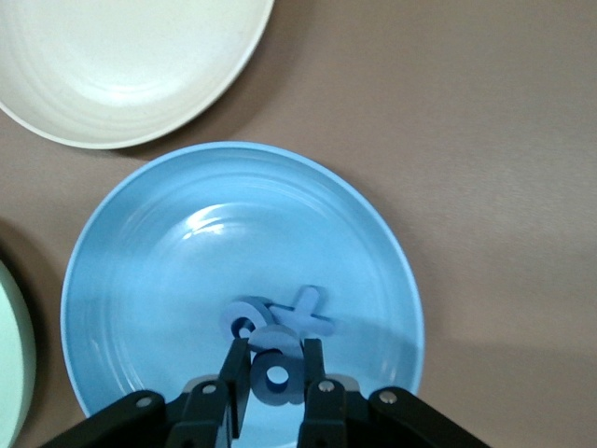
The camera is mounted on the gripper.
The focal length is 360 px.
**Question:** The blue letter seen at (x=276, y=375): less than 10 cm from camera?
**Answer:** no

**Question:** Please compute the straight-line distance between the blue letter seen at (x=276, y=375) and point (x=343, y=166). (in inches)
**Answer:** 4.5 in

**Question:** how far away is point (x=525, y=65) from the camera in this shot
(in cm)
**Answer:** 18.7 cm

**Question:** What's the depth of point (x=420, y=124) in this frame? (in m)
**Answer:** 0.196 m

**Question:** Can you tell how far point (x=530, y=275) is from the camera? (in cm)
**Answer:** 19.0 cm

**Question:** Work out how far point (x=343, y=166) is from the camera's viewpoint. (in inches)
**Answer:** 8.0 in

